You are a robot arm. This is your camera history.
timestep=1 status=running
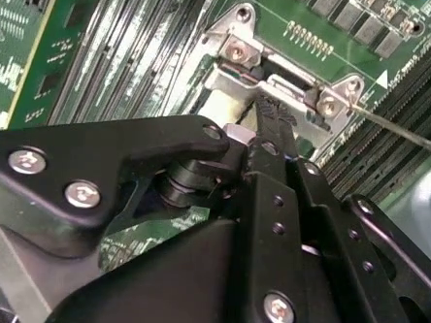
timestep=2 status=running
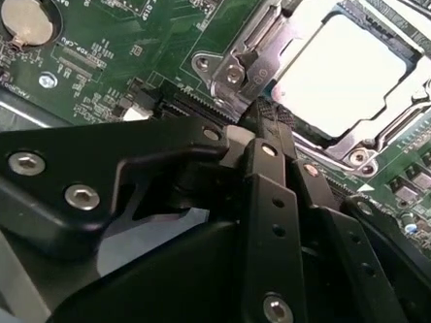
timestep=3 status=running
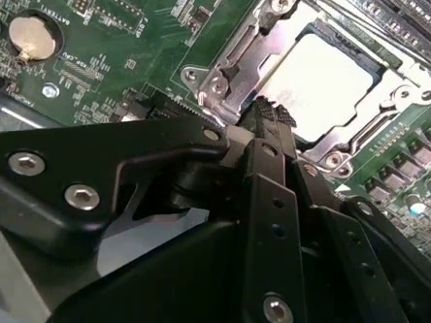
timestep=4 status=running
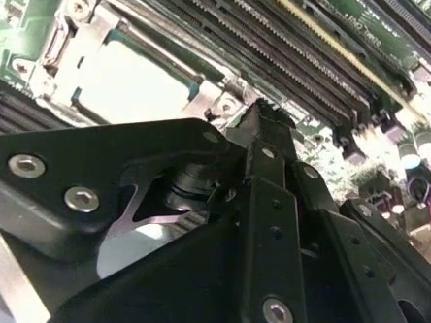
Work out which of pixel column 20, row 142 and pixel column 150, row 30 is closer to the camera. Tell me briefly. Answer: pixel column 20, row 142
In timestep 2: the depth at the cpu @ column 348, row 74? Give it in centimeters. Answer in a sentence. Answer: It's roughly 14.7 cm from the lens.
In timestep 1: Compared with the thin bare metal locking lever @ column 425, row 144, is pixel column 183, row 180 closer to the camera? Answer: Yes
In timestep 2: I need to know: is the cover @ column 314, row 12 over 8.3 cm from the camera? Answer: Yes
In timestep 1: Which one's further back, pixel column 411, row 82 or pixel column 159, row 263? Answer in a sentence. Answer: I'd go with pixel column 411, row 82.
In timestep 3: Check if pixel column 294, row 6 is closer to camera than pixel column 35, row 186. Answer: No
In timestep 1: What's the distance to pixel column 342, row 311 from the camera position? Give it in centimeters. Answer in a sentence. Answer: Its depth is about 7.7 cm.
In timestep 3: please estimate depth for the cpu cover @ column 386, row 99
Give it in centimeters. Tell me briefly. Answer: About 17.0 cm.
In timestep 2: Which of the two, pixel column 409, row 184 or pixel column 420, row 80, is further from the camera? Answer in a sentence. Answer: Pixel column 409, row 184 sits farther back.
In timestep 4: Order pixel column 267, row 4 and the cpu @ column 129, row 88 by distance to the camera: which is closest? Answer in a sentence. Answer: It's pixel column 267, row 4.
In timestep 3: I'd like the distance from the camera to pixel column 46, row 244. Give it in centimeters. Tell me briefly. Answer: About 7.0 cm.
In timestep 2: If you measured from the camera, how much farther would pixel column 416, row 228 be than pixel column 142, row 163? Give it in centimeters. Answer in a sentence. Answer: It's 10.6 cm farther away.
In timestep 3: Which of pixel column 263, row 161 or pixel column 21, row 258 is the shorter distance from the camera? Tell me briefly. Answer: Looks like pixel column 21, row 258.
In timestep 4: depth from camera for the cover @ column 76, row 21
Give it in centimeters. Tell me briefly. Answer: Maybe 15.0 cm.
